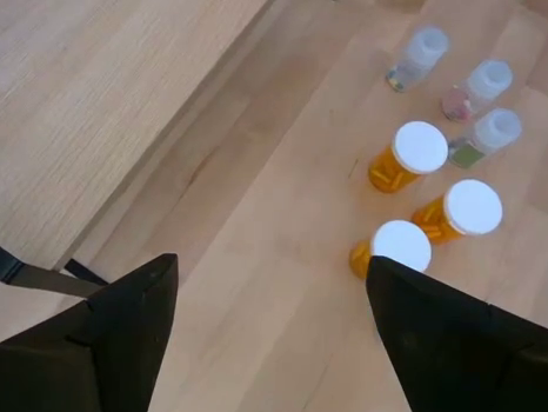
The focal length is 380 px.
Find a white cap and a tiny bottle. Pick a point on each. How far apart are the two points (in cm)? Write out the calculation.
White cap: at (401, 243), depth ≈ 28.0 cm
Tiny bottle: at (427, 48), depth ≈ 34.2 cm
Offset in the image plane ≈ 17.8 cm
Depth offset = 34.2 − 28.0 = 6.2 cm
Straight-line distance = √(offset in the image plane² + depth offset²) = √(17.8² + 6.2²) = 18.8 cm
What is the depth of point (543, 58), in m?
0.419
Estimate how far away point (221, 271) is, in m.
0.329
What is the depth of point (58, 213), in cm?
18.6
